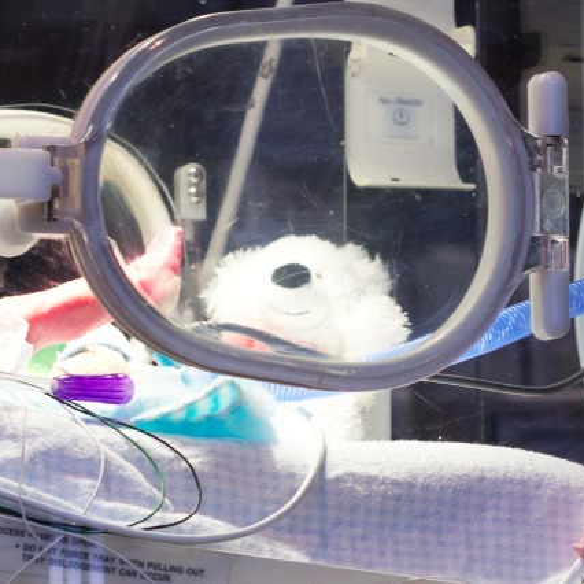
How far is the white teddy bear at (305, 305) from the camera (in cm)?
81.6
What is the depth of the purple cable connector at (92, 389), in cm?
79.0
